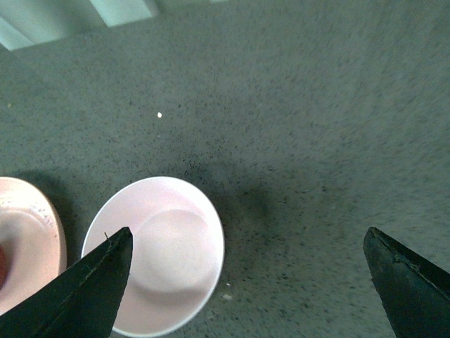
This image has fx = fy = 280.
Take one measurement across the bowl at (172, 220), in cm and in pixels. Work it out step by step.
Actual size ≈ 12.0 cm
Edges: (128, 185), (186, 322)
Apparent size = √((186 − 128)² + (322 − 185)²) = 149 px
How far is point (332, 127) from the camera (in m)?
0.275
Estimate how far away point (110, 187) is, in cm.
30.2
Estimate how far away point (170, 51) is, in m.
0.381
